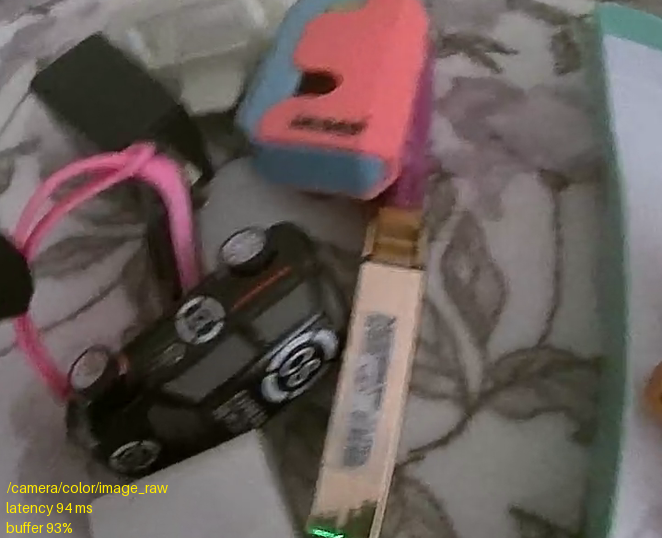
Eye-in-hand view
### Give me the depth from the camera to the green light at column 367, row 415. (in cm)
about 11.5 centimeters

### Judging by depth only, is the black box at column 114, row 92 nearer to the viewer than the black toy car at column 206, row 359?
no

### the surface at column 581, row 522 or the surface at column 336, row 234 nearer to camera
the surface at column 581, row 522

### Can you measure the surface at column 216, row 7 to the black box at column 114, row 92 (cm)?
about 3.9 centimeters

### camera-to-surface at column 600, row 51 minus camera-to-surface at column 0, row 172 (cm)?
about -3.7 centimeters

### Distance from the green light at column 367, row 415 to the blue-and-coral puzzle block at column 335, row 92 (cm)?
about 7.5 centimeters

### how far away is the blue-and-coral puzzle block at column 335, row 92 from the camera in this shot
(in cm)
about 13.2 centimeters

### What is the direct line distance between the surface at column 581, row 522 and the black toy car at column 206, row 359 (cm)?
about 9.6 centimeters

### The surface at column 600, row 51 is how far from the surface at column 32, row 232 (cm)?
about 16.6 centimeters

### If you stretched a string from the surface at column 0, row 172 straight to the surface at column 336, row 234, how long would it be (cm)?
about 13.2 centimeters

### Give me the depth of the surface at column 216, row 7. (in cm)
about 15.3 centimeters

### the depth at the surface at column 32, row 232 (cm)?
about 11.5 centimeters

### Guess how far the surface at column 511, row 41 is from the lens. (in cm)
about 19.7 centimeters

